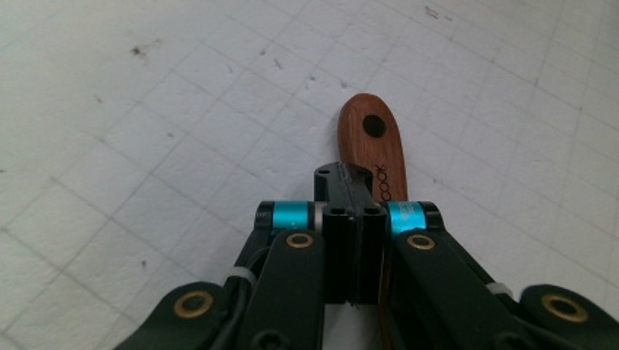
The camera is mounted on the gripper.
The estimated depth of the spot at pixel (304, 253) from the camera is 0.063 metres.
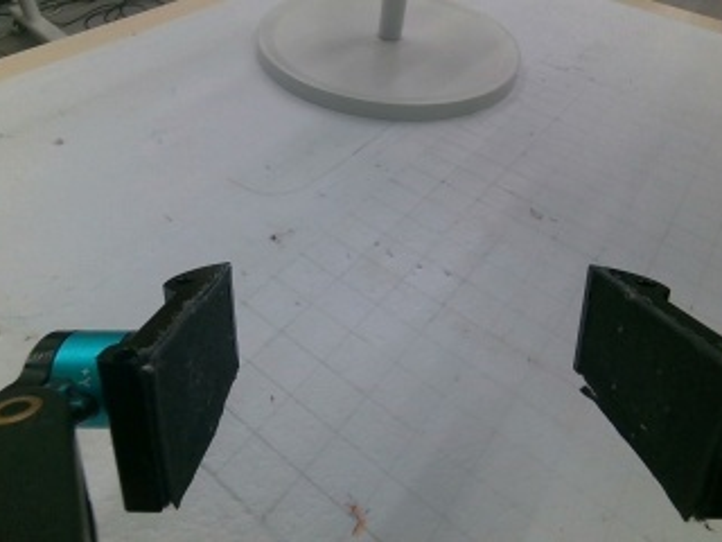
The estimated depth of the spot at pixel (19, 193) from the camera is 0.258 metres.
